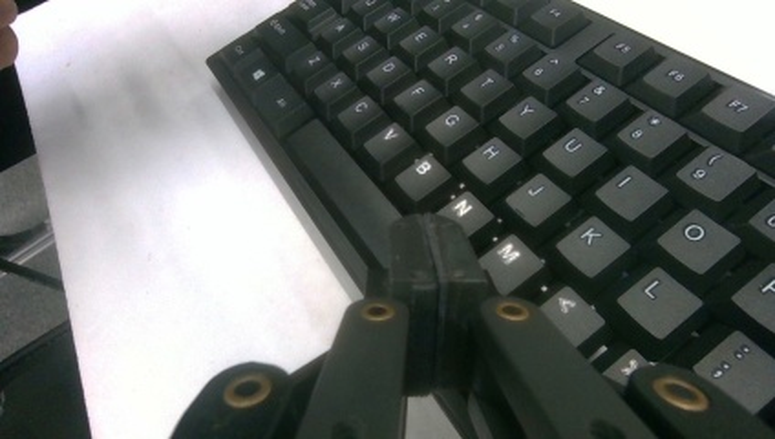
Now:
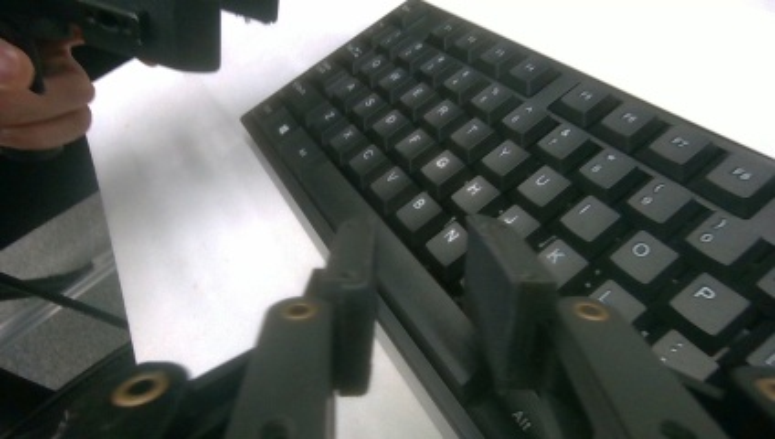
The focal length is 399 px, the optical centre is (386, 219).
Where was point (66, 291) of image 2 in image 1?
[13, 256]
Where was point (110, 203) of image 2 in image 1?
[45, 154]
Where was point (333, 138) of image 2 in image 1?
[319, 86]
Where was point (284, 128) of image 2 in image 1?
[259, 74]
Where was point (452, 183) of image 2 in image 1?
[463, 145]
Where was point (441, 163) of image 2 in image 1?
[449, 121]
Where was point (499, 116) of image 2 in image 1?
[519, 68]
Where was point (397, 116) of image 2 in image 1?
[396, 63]
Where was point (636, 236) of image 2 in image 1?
[688, 216]
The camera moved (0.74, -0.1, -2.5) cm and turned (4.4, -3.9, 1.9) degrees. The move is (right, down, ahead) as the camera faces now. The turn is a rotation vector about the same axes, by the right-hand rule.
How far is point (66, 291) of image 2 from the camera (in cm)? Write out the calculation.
Match in image 1: (13, 256)
Lens distortion: small
Corrected for the turn = (13, 256) rotated by (-4.4, 3.9, -1.9) degrees = (59, 296)
Shift in x = 59 - 66 = -7 px, too small to triangulate
Estimated depth ≈ 109.2 cm
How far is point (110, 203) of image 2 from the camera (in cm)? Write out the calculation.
Match in image 1: (45, 154)
Lens distortion: small
Corrected for the turn = (45, 154) rotated by (-4.4, 3.9, -1.9) degrees = (91, 198)
Shift in x = 91 - 110 = -19 px
Pixels from centre = 91 - 386 = -295 px
Depth = (focal length × move right - pixels from centre × move ahead) / shift = (399 × 0.74 - (-295) × (-2.5)) / (-19) = (295.26 - 737.5) / (-19) = -442.24 / (-19) = 23.3 cm
